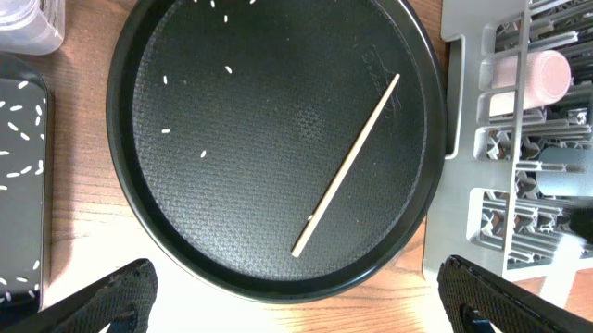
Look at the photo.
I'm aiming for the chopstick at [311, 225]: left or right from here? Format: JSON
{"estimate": "right"}
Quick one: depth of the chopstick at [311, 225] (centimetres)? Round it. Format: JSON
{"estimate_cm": 32}
